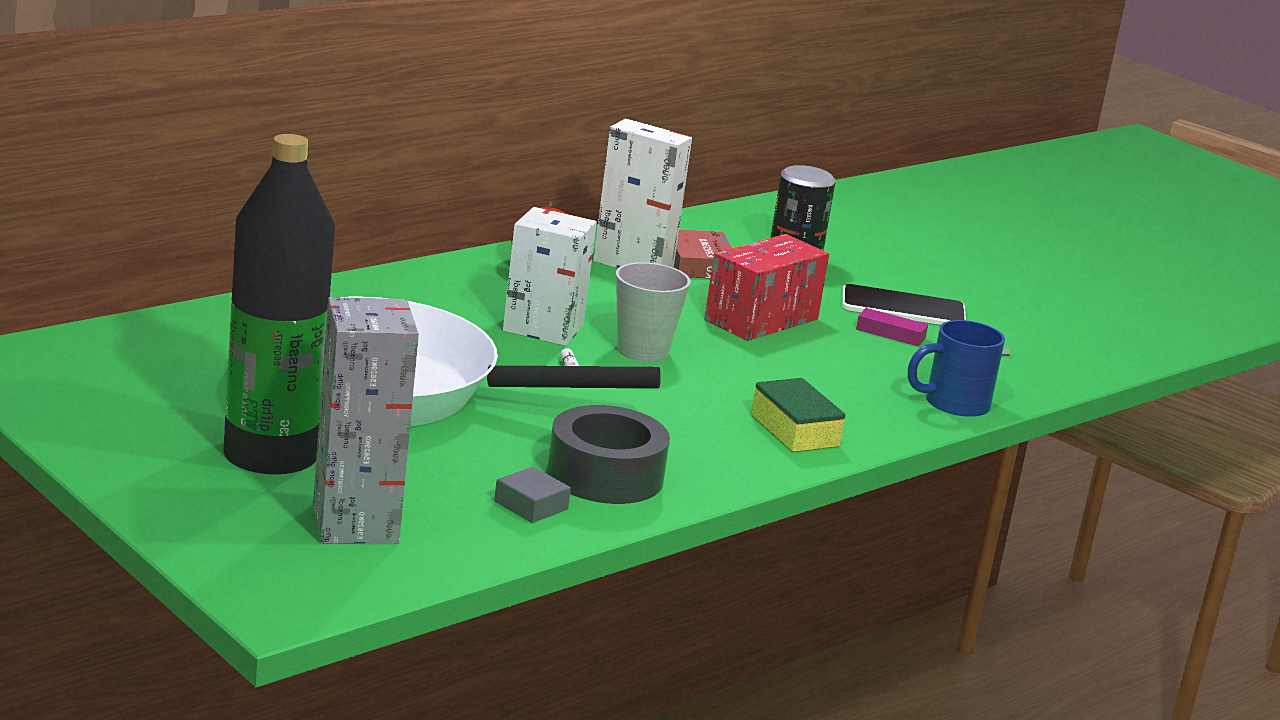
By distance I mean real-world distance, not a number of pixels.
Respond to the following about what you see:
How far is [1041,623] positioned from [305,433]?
2.01 meters

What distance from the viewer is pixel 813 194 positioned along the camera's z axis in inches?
102.34

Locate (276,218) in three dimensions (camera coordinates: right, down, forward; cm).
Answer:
(-32.0, -12.4, 193.4)

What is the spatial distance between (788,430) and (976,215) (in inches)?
32.60

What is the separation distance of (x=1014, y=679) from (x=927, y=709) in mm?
196

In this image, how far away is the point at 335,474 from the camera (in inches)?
74.67

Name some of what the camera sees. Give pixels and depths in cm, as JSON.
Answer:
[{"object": "box", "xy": [766, 286], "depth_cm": 243.7}, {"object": "can", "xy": [804, 204], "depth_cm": 260.4}]

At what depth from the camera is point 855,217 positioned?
2.87 m

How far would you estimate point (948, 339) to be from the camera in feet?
7.61

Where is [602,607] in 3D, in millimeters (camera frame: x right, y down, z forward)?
(-54, 355, 3154)

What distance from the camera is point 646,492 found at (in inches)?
81.56

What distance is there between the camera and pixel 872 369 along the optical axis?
7.950 feet

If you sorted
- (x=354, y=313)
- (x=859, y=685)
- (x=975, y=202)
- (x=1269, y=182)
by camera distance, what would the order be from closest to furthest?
1. (x=354, y=313)
2. (x=975, y=202)
3. (x=1269, y=182)
4. (x=859, y=685)

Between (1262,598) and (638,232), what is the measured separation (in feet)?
6.04

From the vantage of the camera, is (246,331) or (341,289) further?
(341,289)

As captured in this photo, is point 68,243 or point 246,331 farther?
point 68,243

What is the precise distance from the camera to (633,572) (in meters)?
3.17

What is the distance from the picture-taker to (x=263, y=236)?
76.13 inches
